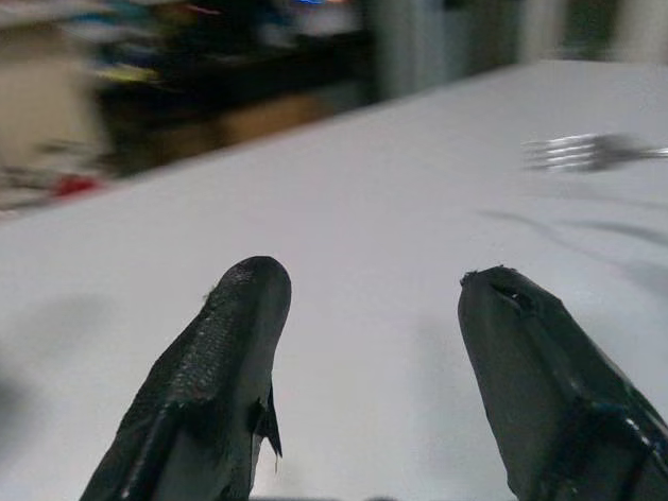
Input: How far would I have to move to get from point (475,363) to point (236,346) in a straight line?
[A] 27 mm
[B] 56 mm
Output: [B]
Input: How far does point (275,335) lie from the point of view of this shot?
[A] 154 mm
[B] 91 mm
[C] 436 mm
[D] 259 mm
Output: [B]
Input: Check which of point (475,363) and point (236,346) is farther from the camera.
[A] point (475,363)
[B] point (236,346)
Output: [A]
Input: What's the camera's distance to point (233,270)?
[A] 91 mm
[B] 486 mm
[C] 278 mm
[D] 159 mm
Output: [A]
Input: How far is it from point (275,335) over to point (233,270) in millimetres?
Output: 17 mm
